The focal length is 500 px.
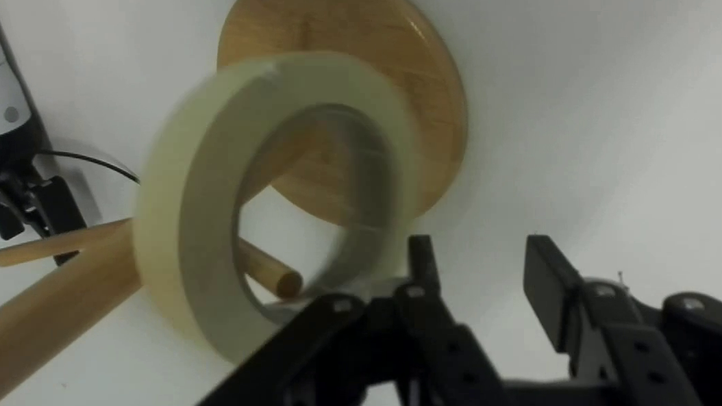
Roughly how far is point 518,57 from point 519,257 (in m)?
0.114

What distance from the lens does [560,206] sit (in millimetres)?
252

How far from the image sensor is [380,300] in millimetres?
131

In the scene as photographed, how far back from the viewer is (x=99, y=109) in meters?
0.418

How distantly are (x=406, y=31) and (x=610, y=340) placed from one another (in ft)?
0.564

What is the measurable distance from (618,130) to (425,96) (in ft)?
0.289

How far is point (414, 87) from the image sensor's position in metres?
0.241

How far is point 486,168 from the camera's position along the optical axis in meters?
0.262

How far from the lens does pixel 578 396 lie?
0.298 ft

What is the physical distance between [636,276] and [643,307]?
14.0 centimetres

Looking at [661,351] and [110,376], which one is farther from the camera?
[110,376]

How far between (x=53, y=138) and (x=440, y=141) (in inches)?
15.88

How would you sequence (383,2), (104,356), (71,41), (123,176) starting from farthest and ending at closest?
(104,356)
(123,176)
(71,41)
(383,2)

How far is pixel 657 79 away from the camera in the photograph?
0.201m

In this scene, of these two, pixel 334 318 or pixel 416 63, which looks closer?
pixel 334 318

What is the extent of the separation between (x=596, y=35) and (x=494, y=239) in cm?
12.2

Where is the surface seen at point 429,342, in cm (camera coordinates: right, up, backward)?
(1.3, -2.7, -9.8)

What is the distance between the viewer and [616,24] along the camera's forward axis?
19.8cm

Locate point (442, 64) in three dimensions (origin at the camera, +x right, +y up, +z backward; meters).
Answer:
(0.038, 0.065, -0.233)

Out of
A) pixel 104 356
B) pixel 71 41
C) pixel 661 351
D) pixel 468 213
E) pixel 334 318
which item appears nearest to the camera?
pixel 661 351

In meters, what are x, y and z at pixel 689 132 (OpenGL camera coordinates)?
(0.138, 0.030, -0.205)

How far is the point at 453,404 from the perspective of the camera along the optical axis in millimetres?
81

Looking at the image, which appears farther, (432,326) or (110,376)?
(110,376)
